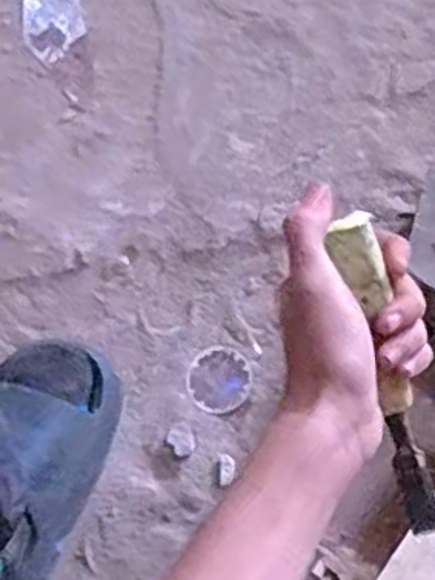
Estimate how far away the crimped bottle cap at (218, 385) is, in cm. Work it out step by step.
Edge pixels: (218, 344), (219, 416)
Physical span: about 5.9 cm
Apparent span = sqrt((219 - 218)^2 + (416 - 344)^2) = 72 px
Focal length: about 870 px
Depth = focal length * physical span / apparent span = 870 * 5.9 / 72 = 71.3 cm
